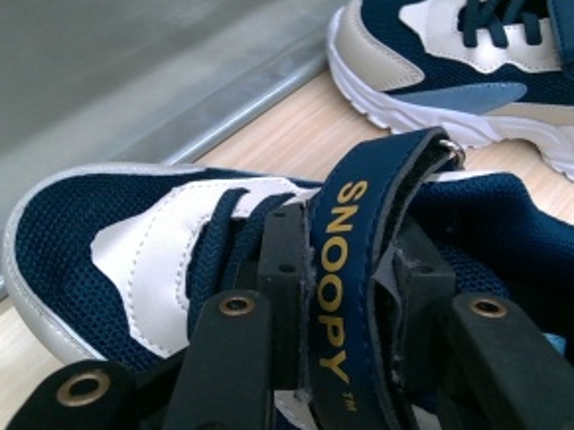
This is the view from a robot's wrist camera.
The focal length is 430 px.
**Question:** Check whether the distance from the camera to the spot at (492, 4) exceeds 10 centimetres.
**Answer:** yep

**Question:** Check whether the distance from the camera to the spot at (369, 135) exceeds 60 centimetres.
**Answer:** nope

**Question:** Check whether the distance from the camera to the spot at (137, 107) exceeds 60 centimetres.
**Answer:** nope

**Question:** Check whether the distance from the camera to the spot at (413, 273) exceeds 3 centimetres.
**Answer:** yep

**Question:** Check whether the distance from the camera to the spot at (68, 143) exceeds 40 centimetres.
**Answer:** nope

**Question:** Check whether the distance from the camera to the spot at (288, 377) exceeds 3.3 centimetres.
**Answer:** yep

**Question:** Does the spot at (247, 127) sit beyond the 40 centimetres mark from the camera?
**Answer:** nope

